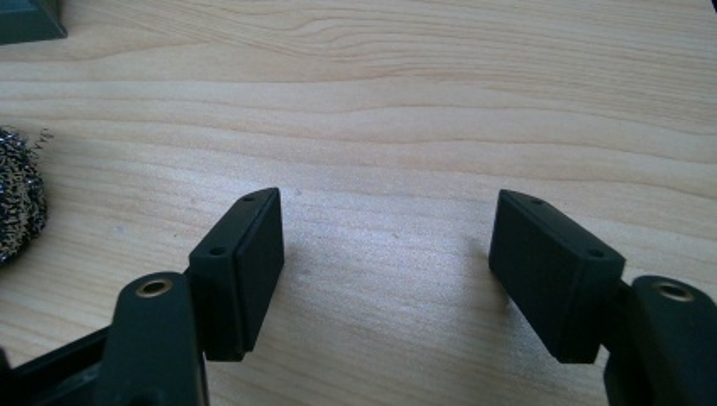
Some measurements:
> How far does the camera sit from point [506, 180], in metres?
0.120 metres.
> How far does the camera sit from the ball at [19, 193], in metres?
0.101 metres.
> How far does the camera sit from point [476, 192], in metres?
0.118 metres.
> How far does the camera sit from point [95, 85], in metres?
0.139 metres.
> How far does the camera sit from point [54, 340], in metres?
0.095 metres.
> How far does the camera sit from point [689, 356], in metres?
0.048 metres.
